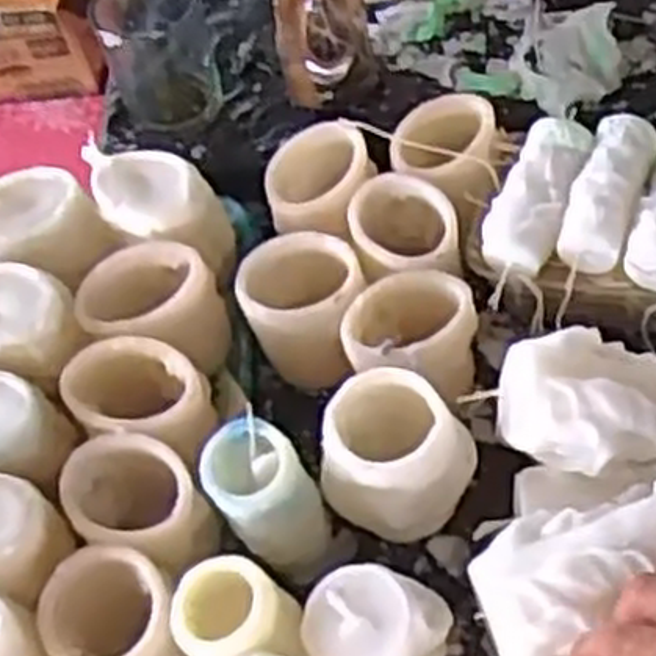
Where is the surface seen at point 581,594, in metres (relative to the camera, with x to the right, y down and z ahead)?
(0.119, 0.125, 0.545)

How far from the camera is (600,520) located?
57.1 centimetres

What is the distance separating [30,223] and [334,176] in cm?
18.9

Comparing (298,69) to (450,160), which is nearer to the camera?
(450,160)

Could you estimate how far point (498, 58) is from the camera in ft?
2.65

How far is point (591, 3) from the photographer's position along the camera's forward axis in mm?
819

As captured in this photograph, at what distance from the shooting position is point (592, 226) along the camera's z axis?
0.66 m

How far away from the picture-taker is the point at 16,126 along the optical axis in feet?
5.93

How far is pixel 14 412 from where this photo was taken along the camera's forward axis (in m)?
0.66

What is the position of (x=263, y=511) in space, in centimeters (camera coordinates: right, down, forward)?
(-3.1, 9.2, 60.6)

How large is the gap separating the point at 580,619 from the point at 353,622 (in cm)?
10.6

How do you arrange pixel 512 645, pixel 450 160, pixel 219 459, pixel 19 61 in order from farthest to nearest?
pixel 19 61 → pixel 450 160 → pixel 219 459 → pixel 512 645

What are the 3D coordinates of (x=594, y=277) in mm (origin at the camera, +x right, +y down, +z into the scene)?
(157, -29, 674)

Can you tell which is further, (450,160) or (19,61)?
(19,61)

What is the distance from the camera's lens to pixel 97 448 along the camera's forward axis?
0.65 metres

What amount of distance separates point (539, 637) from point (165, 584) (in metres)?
0.20

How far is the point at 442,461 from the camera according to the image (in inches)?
24.10

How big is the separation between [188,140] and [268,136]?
59 millimetres

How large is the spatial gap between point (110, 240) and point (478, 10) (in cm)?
32.4

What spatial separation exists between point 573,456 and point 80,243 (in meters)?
0.33

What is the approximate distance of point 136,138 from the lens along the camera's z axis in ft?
2.67

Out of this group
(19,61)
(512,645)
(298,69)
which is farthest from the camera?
(19,61)

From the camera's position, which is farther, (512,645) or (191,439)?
(191,439)
